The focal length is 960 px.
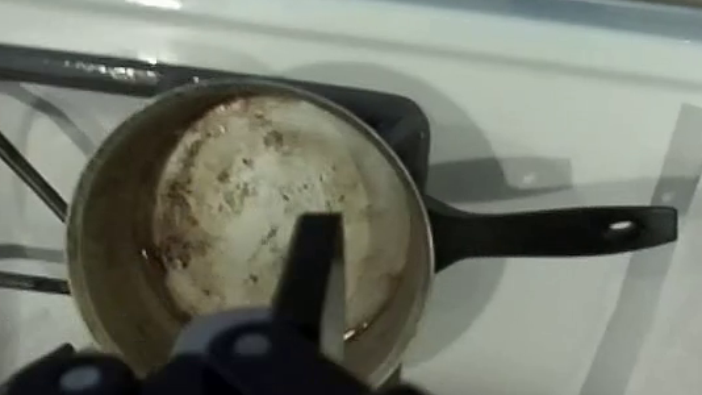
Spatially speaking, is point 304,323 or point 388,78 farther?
point 388,78

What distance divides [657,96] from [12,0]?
335mm

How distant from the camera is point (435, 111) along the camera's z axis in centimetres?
49.7

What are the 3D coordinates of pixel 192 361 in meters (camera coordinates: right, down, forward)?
(-0.019, 0.019, 0.118)

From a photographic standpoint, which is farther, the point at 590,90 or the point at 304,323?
the point at 590,90

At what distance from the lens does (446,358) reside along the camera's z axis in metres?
0.529

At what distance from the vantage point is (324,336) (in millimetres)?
132

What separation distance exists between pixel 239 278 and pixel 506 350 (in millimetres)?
149

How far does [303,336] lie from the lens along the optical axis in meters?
0.120

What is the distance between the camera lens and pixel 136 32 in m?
0.501

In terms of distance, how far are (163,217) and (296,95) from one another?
0.360ft

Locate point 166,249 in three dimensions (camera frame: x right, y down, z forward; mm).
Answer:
(-92, 25, 498)

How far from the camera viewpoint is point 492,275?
1.693ft

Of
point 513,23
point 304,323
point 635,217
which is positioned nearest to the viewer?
point 304,323

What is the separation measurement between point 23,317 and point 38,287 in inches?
0.95

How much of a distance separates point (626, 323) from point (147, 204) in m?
0.255

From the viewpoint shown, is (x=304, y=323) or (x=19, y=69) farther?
(x=19, y=69)

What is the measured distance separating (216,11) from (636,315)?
27.0 centimetres

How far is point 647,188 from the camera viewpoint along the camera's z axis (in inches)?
19.27

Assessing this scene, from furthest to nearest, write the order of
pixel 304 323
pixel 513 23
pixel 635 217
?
pixel 513 23, pixel 635 217, pixel 304 323

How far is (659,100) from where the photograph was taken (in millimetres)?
475

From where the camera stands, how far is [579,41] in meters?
0.468

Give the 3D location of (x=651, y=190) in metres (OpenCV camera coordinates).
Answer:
(0.155, -0.004, 0.489)
